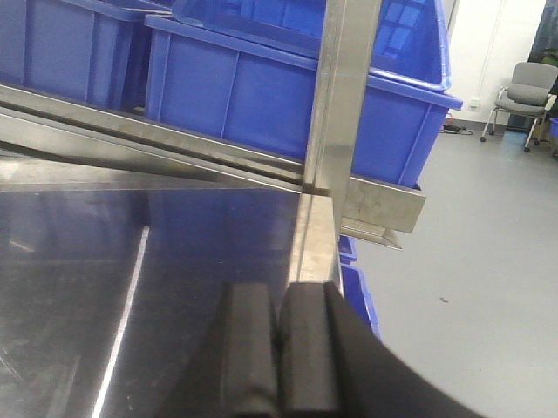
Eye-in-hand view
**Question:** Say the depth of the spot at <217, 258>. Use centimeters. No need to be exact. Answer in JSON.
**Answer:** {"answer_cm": 42}

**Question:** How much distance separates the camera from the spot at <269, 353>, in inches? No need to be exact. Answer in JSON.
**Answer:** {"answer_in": 3}

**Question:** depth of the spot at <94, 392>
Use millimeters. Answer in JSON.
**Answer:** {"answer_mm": 261}

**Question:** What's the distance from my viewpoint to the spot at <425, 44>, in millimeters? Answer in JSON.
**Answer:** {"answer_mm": 787}

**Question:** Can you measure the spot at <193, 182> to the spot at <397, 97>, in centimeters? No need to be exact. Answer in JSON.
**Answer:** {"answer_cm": 32}

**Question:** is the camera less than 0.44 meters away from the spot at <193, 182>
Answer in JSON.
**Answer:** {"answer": false}

